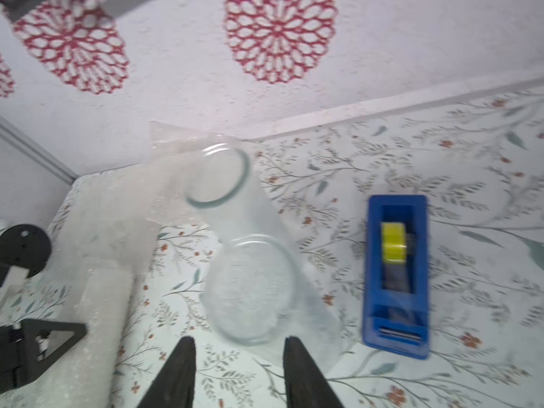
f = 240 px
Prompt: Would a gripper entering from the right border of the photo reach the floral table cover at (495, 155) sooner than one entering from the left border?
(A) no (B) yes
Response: B

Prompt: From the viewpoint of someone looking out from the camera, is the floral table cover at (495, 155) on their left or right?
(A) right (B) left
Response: A

